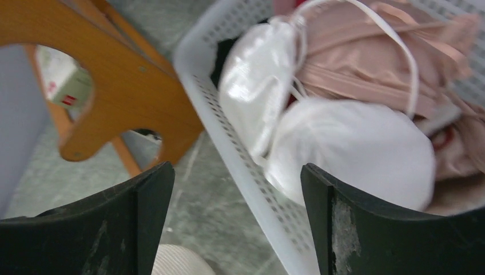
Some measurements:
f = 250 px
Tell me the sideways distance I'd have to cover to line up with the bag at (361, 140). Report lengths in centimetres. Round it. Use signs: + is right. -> +10
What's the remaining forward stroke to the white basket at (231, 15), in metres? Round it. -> 0.25
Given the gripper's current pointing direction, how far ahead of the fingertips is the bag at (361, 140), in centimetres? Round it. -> 4
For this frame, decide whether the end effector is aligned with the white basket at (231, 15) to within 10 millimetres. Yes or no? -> No.
